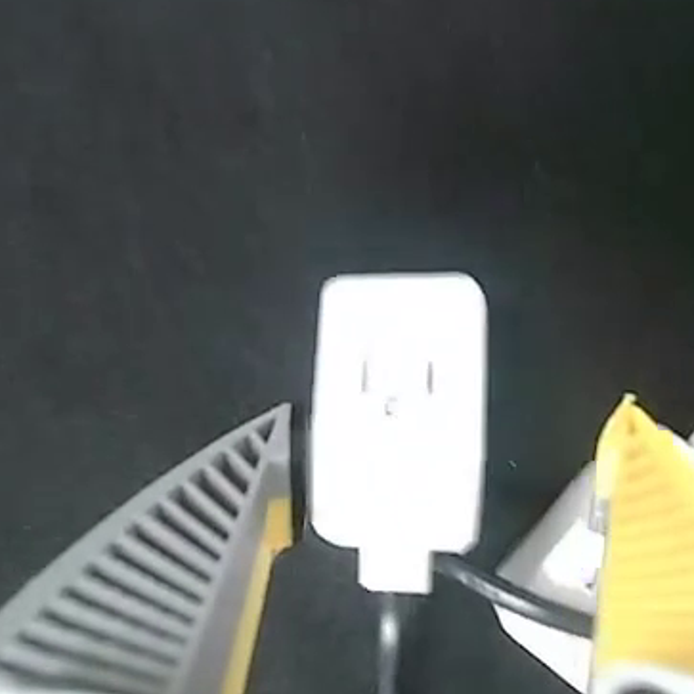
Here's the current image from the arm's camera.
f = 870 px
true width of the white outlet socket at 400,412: 2.4 centimetres
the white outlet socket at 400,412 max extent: 4.5 centimetres
